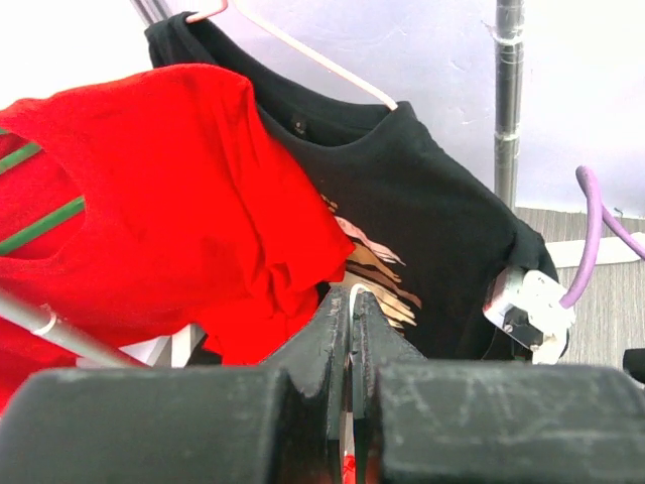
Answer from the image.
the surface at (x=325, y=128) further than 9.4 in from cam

yep

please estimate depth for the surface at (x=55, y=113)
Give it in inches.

11.8 in

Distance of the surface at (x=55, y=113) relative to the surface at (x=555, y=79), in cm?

51.0 cm

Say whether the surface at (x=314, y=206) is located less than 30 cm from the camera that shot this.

nope

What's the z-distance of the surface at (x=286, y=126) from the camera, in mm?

355 mm

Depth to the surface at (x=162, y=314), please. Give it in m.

0.542 m

